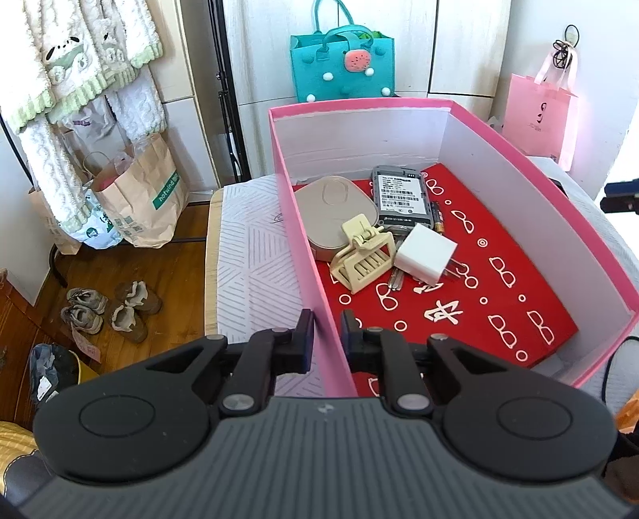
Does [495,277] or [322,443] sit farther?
[495,277]

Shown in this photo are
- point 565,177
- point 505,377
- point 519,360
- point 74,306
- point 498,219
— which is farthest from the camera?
point 74,306

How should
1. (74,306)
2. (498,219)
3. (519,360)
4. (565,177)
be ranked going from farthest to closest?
(74,306) → (565,177) → (498,219) → (519,360)

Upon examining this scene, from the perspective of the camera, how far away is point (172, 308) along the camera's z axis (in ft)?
3.291

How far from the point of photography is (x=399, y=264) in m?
0.240

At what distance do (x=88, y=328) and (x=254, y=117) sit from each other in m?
1.035

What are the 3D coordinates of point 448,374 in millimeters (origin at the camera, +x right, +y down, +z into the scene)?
(33, 34, 69)

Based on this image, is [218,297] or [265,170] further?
[265,170]

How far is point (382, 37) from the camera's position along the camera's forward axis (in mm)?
711

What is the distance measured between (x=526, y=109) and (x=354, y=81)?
62.6 cm

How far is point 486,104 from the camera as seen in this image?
1064mm

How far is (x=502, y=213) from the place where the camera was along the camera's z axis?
9.94 inches

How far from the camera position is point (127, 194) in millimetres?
795

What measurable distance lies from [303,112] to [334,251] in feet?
0.460

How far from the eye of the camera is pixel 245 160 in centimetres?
110.1

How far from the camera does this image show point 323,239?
24.5 cm

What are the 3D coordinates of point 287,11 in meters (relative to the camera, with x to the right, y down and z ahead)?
(-0.110, -0.731, 0.705)

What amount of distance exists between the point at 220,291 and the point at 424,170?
26.7cm

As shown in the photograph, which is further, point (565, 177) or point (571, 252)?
point (565, 177)

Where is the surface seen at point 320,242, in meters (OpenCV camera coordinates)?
(-0.002, -0.004, 0.243)

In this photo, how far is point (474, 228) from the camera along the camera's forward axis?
0.267m

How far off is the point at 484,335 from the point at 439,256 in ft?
0.243

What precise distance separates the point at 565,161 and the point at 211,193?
141.9 centimetres
